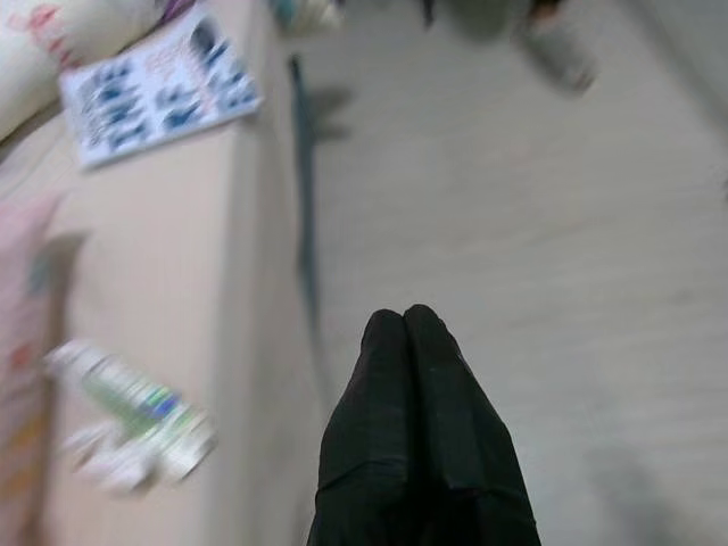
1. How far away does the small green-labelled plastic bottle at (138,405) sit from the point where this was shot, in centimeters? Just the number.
36.9
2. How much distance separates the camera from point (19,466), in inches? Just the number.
12.6
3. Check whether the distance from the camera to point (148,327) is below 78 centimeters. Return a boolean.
true
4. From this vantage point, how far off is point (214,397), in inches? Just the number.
15.4
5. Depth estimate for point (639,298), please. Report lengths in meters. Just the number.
0.837
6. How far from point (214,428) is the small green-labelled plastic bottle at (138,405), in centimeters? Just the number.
6.3
